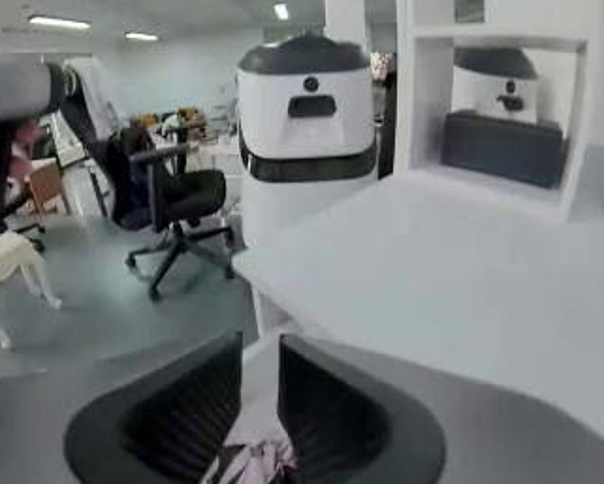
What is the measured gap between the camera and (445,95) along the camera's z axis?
1.716ft

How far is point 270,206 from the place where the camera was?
42.37 inches

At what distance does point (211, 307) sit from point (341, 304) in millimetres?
1229

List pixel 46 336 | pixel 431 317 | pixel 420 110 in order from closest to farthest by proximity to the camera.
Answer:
pixel 431 317 → pixel 420 110 → pixel 46 336

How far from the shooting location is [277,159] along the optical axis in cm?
98.1

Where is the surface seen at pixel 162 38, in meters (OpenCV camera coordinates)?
(-2.340, -3.465, 3.743)

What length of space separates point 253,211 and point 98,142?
29.66 inches

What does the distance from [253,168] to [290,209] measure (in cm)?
21.3

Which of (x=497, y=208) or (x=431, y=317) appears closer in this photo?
(x=431, y=317)

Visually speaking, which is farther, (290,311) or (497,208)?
(497,208)

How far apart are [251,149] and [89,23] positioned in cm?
450.1

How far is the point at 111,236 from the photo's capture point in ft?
6.215

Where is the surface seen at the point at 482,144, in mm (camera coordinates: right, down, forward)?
(324, -162, 450)

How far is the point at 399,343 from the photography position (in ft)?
0.743

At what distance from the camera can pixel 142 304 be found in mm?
1348

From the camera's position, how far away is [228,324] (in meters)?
1.279

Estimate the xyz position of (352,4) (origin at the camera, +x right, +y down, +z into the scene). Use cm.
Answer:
(32.3, -128.9, 125.4)

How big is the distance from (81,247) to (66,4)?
12.319 feet

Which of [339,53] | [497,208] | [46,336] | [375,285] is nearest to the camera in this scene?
[375,285]

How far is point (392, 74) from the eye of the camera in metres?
1.193

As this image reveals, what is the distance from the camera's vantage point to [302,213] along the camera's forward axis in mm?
1077

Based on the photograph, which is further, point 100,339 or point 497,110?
point 100,339

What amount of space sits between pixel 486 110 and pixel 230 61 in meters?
4.836
